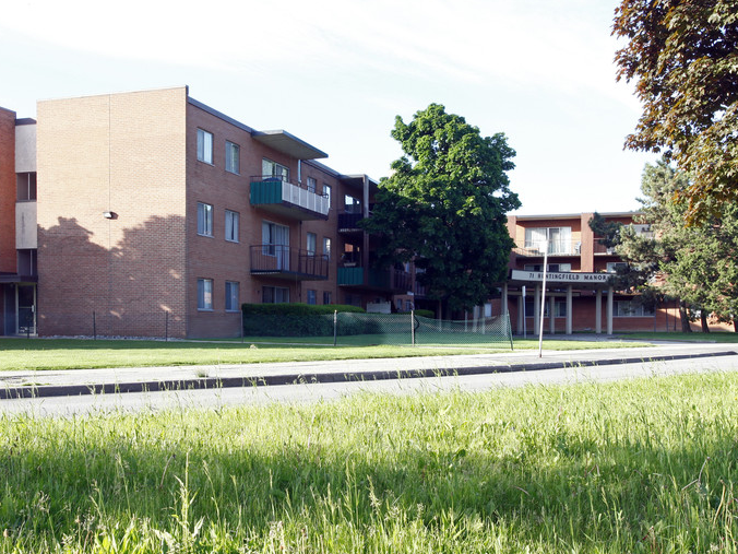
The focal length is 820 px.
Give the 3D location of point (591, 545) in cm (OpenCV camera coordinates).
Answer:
(92, 112, 354)

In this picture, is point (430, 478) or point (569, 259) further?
point (569, 259)

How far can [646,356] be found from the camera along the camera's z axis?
23.0 m

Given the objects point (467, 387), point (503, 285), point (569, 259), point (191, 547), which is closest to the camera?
point (191, 547)

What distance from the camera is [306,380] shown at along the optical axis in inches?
608

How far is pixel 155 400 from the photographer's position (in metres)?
10.6

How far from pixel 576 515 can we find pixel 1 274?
1308 inches

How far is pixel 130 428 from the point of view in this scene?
6.20 meters

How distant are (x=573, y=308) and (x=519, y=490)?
66573mm

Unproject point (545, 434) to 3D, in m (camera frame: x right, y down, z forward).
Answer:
(1.27, 1.13, 6.08)

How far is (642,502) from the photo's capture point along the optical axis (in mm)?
4325

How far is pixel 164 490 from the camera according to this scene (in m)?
4.35

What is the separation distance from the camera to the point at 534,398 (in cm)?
877

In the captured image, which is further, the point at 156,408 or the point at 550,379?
the point at 550,379

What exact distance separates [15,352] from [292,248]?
70.4ft

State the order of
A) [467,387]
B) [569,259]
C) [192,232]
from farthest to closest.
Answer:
[569,259] > [192,232] > [467,387]

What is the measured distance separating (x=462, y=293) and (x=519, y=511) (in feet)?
137

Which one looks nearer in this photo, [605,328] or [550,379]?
[550,379]

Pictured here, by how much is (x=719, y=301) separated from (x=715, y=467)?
51197 mm

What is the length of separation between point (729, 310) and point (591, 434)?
5061 centimetres

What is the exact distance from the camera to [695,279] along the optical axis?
52725 mm

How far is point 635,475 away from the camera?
479cm

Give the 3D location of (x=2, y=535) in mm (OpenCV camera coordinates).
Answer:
(-1590, 1123, 3508)
